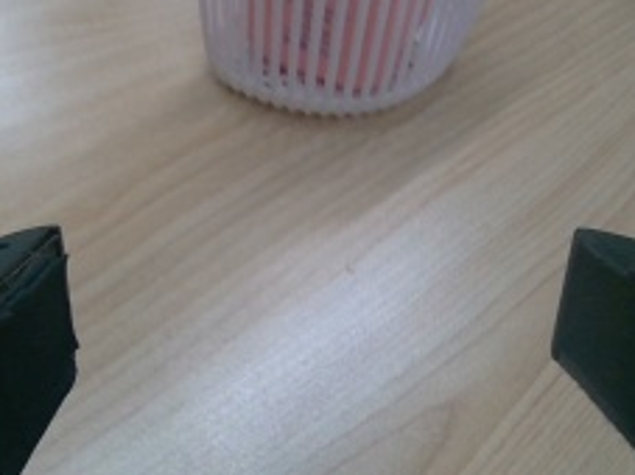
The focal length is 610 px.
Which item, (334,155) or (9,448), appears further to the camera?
(334,155)

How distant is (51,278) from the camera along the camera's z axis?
90mm

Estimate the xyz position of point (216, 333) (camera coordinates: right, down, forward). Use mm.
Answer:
(-31, 30, 183)

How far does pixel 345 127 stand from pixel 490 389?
12.0 centimetres

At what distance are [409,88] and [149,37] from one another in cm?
11.9

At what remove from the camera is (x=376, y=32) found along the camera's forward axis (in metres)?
0.22

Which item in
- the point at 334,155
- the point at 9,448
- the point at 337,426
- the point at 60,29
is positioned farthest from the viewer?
the point at 60,29

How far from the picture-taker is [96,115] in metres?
0.24

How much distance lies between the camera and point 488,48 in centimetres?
29.9

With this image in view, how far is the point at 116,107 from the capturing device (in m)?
0.24

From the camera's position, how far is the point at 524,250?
0.722 ft

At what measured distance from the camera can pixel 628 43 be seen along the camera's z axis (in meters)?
0.32

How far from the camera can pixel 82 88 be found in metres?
0.25

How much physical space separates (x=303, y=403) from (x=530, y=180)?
0.13 metres

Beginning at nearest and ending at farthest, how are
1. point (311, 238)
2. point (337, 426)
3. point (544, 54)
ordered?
point (337, 426) → point (311, 238) → point (544, 54)

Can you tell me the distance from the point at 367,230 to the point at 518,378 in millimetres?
70

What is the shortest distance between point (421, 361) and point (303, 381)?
0.04 meters

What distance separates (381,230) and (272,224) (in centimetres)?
3.9

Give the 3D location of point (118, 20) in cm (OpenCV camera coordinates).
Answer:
(-9.2, -10.0, 27.9)

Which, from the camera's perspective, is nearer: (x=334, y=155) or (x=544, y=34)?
(x=334, y=155)

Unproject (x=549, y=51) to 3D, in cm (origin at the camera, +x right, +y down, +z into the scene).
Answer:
(11.1, -8.9, 30.4)

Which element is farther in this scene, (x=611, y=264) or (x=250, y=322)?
(x=250, y=322)

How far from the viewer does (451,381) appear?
7.20 inches
